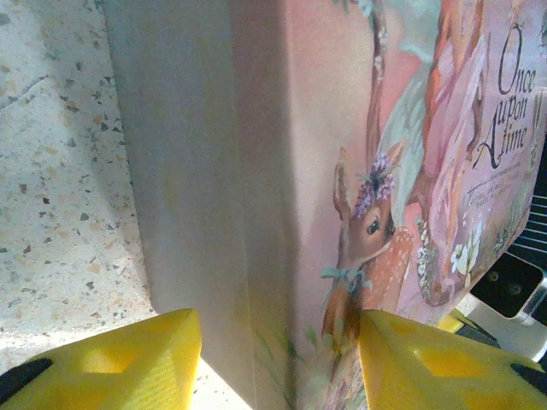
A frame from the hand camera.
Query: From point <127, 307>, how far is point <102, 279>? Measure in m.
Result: 0.017 meters
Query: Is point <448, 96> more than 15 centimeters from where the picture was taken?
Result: No
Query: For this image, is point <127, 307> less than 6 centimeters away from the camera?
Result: No
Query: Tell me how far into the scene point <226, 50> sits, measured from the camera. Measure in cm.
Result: 6.2 centimeters
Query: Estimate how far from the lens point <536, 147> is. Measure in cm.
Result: 19.8 centimeters
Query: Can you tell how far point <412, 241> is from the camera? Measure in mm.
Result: 101 millimeters
